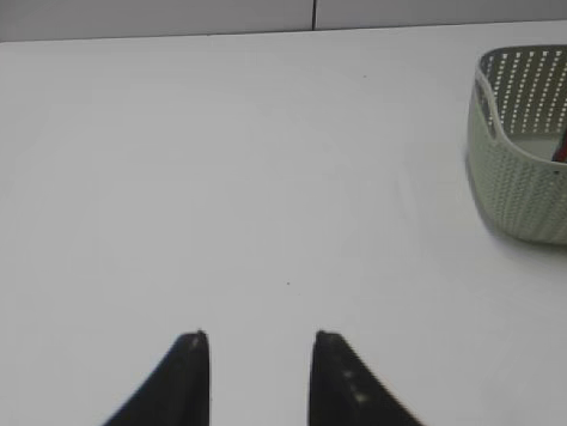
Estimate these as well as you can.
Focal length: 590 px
Q1. Between the basket near (532, 184) and the spot at (470, 67), how far is it (cm)? Number only.
A1. 27.0

Q2. Is the spot at (443, 49) nearer to the point the photo was taken from than the basket near (532, 184)? (Y/N)
A2. N

Q3. Next, the distance between the spot at (150, 213) and the spot at (23, 97). In cm, please. Number only.
A3. 22.0

Q4. If I'm looking through this camera, how far away is the spot at (302, 147) (cm)? Number only.
A4. 52.3

